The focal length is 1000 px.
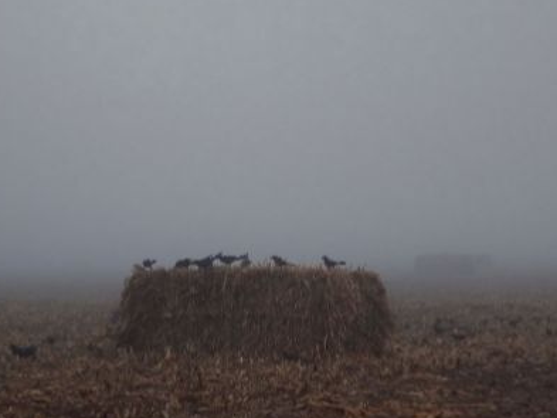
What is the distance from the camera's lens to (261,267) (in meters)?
16.3

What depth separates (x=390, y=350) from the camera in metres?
16.5

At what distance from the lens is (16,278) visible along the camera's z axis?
78.1 metres

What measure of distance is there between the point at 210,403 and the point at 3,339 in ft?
26.4

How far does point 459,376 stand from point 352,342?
2.55m

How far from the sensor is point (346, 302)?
1622cm

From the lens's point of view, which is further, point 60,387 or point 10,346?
point 10,346

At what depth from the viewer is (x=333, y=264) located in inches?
662

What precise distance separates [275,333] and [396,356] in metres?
1.95

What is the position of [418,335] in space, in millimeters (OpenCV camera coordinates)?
(2747, 2488, 19616)

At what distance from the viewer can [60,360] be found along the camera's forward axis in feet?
49.7

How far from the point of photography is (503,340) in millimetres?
17930

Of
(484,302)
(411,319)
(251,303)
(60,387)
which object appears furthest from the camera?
(484,302)

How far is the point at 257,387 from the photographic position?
12.6 metres

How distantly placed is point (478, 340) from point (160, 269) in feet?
19.2

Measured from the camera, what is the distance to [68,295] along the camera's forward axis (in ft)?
138

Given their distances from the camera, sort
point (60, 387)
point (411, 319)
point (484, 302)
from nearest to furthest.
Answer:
point (60, 387), point (411, 319), point (484, 302)

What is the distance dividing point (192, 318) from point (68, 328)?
20.4 feet

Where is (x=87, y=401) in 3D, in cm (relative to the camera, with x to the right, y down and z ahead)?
(-223, 225, 1151)

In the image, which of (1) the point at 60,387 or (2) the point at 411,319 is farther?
(2) the point at 411,319

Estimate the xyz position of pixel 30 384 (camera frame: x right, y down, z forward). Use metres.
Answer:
(-3.17, 2.25, 12.64)

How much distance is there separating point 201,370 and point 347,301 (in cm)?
322

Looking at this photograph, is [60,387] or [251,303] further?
[251,303]
